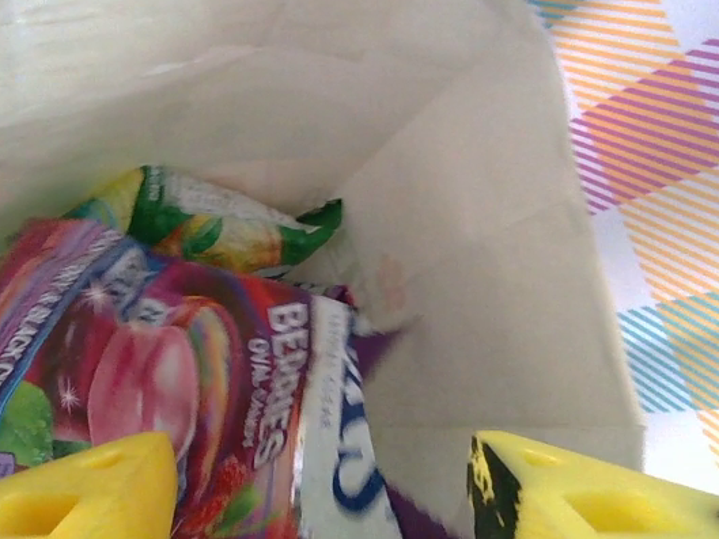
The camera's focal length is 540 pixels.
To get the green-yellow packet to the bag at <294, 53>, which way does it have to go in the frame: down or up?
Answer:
Up
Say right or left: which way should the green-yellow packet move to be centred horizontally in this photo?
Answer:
Right
